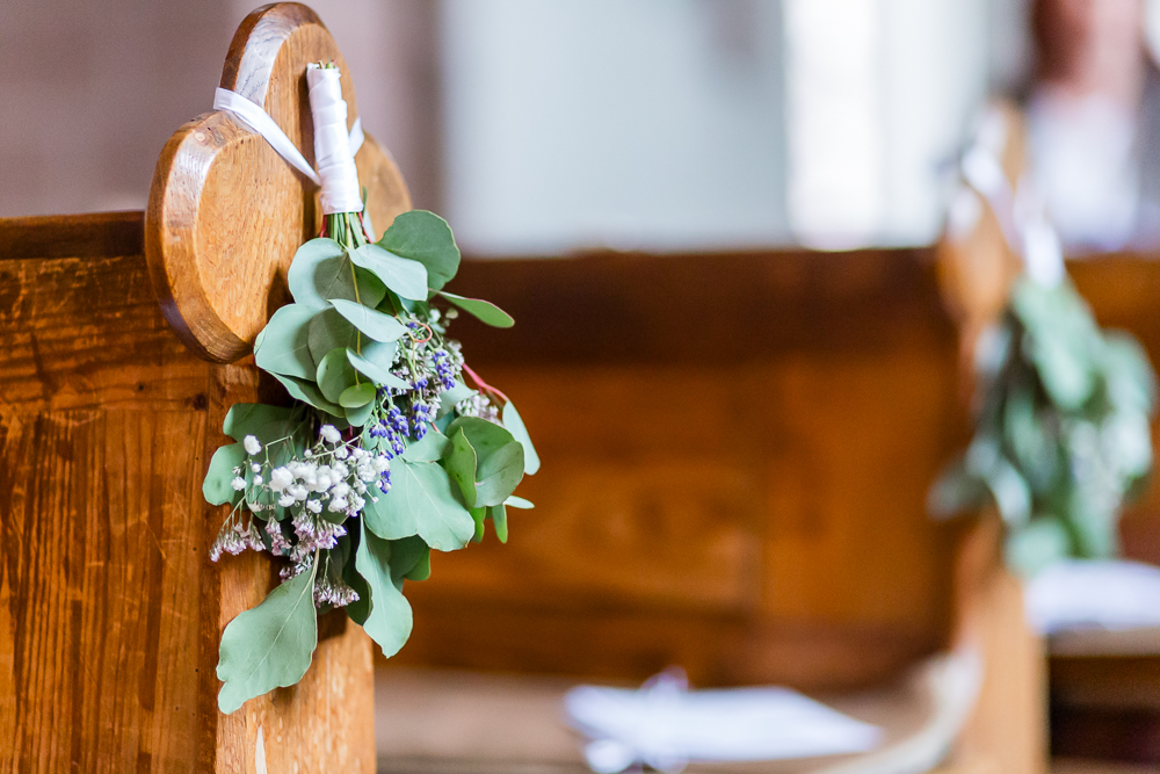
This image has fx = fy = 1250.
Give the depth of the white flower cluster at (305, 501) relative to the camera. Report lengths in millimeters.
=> approx. 655 millimeters
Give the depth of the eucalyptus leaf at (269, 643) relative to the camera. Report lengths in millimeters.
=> approx. 656 millimeters
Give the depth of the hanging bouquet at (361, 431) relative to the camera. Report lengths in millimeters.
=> approx. 690 millimeters
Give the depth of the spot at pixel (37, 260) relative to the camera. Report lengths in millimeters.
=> approx. 712 millimeters
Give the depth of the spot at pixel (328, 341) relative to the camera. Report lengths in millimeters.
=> approx. 662 millimeters
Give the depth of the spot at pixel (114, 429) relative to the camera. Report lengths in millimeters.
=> approx. 697 millimeters
